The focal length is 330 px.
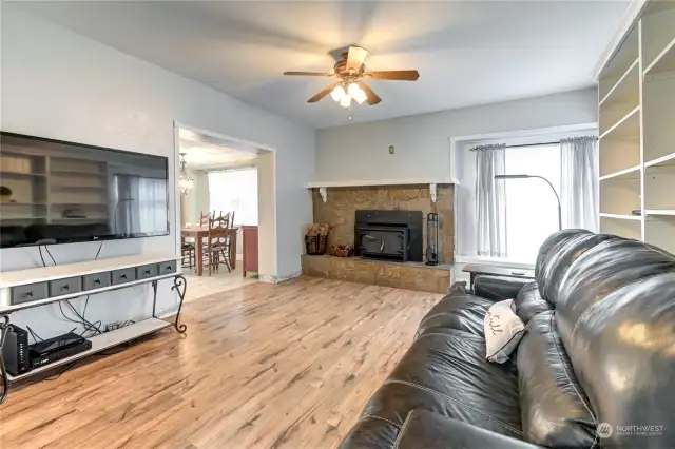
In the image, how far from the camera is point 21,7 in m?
2.36

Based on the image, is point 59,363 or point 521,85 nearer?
point 59,363

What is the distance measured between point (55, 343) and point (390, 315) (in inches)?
112

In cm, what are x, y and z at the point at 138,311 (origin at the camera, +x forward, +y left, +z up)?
(317, 193, -85)

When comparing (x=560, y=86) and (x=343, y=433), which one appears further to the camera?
(x=560, y=86)

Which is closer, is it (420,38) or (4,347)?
(4,347)

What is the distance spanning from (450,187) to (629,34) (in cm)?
265

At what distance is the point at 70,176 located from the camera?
2.46 metres

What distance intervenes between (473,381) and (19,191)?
298 cm

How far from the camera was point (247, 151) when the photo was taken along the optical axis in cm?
483

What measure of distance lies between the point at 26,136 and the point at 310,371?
2549 mm

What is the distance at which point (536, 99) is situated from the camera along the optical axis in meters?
4.25

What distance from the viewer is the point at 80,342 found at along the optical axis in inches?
93.4

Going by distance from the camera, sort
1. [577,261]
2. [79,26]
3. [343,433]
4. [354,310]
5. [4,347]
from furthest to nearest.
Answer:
[354,310] > [79,26] > [4,347] > [343,433] > [577,261]

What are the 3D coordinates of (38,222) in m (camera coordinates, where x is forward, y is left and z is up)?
(2.30, 2.10, 0.01)

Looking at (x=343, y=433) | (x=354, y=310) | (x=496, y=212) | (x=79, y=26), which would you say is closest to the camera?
(x=343, y=433)

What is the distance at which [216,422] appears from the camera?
5.82 feet

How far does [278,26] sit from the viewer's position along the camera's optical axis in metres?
2.58

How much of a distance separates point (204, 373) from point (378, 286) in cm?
295

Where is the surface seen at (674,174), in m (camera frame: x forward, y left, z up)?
(1.98, -2.04, 0.30)

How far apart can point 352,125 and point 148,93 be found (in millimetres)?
3151

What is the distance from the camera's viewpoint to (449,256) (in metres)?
4.79

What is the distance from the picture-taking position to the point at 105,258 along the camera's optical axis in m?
2.81
